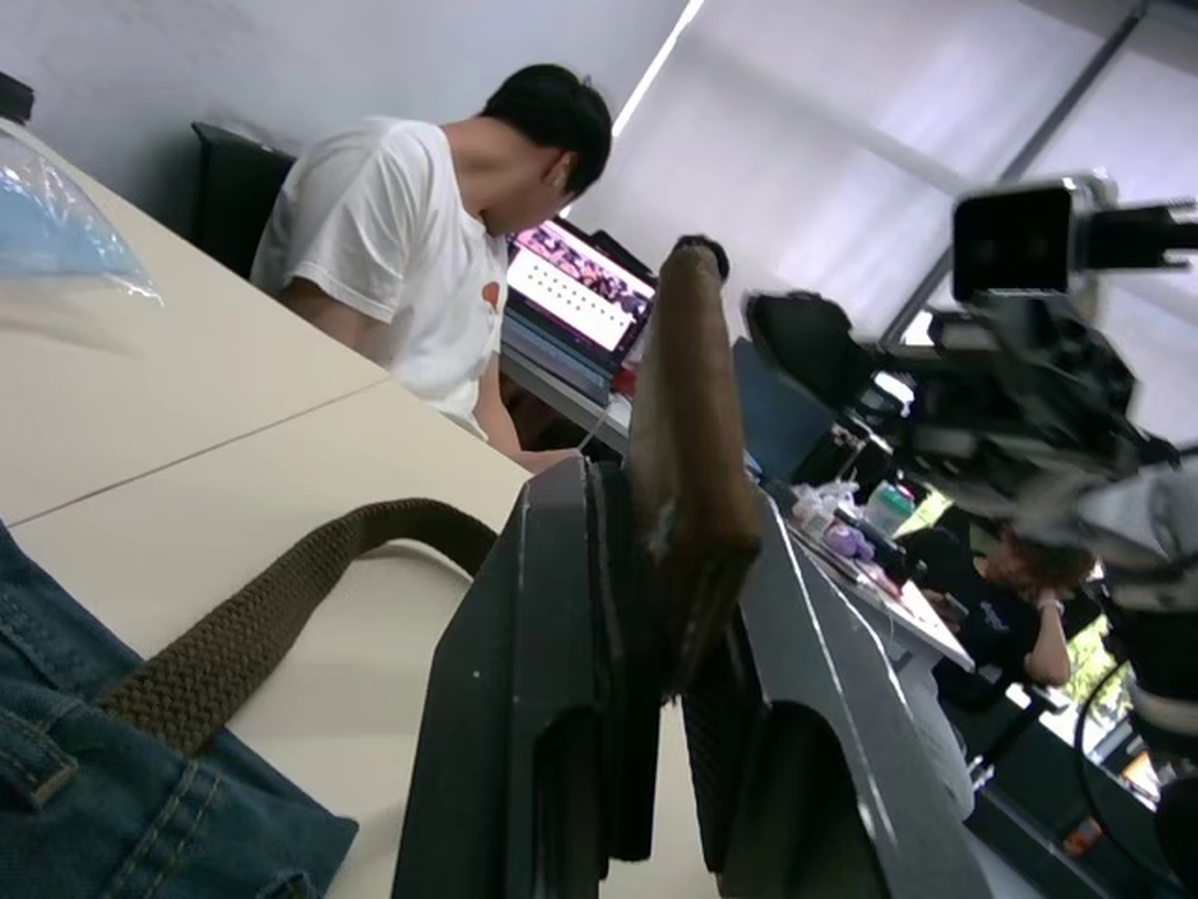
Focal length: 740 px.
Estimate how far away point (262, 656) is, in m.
0.252
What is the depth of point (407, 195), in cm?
89.9
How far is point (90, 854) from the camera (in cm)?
16.3
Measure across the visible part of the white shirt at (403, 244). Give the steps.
Real size ≈ 36.2 cm
Edge pixels: (294, 169), (500, 312)
Size in the image = sqrt((500 - 294)^2 + (312 - 169)^2) = 251 px
